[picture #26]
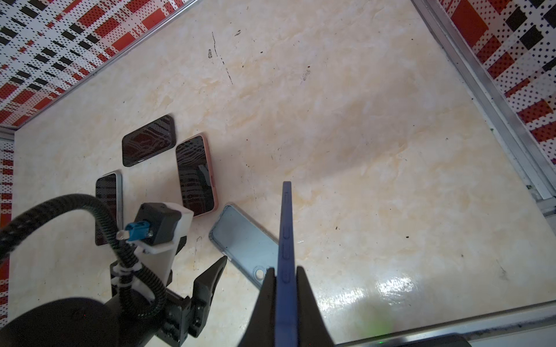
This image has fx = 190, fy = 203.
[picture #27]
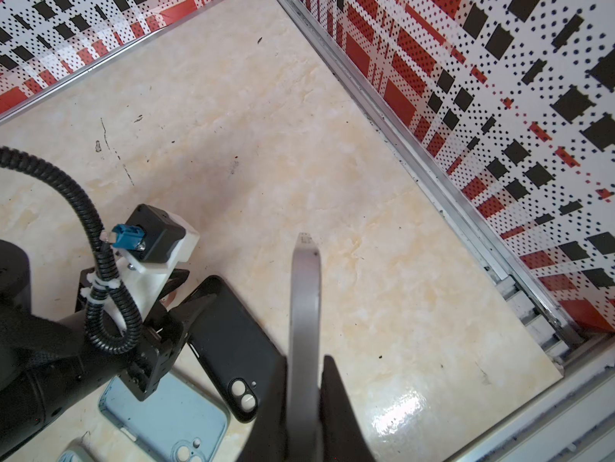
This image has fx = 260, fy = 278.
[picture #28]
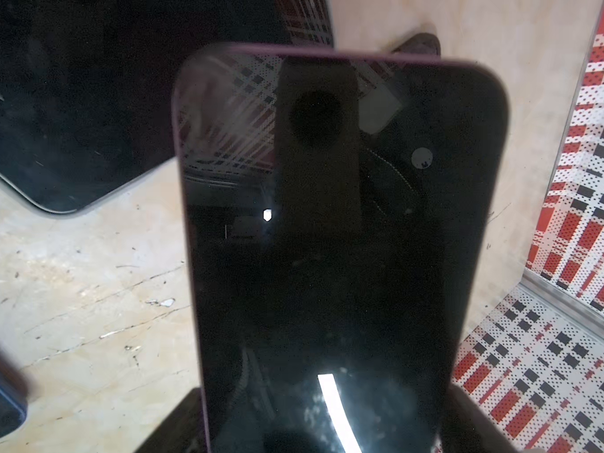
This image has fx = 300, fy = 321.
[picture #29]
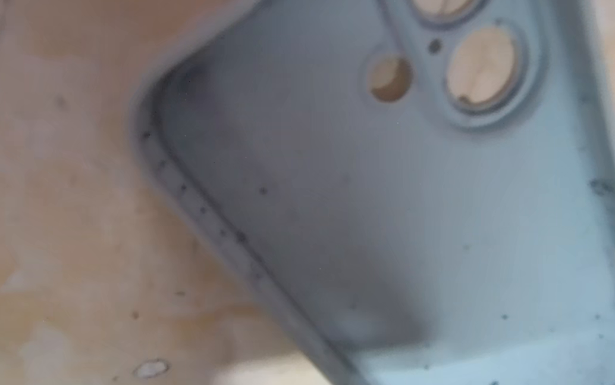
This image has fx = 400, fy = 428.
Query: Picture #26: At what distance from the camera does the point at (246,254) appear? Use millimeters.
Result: 335
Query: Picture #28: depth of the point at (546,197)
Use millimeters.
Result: 501
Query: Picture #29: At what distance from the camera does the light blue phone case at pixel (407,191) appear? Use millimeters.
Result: 83
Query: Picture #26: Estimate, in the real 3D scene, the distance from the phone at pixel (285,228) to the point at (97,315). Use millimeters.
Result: 136
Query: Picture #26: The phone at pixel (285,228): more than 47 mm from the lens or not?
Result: yes
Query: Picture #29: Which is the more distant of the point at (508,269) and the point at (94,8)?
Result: point at (508,269)
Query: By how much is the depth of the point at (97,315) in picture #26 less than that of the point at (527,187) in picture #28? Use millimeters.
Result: 284
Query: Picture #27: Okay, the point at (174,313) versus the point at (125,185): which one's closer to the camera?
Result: point at (174,313)
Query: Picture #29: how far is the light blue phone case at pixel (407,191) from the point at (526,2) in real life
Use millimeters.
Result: 39
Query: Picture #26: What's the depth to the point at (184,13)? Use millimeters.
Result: 487
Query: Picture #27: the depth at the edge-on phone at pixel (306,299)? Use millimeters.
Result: 65
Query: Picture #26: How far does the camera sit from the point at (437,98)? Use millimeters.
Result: 289
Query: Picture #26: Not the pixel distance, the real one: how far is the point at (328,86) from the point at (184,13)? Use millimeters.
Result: 424
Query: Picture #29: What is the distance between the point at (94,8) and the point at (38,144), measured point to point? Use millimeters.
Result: 25
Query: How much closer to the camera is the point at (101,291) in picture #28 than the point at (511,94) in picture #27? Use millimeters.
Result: 89
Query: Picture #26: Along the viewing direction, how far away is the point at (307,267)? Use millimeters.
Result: 305
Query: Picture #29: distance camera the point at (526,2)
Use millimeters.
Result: 69
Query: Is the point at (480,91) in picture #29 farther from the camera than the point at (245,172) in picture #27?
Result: no
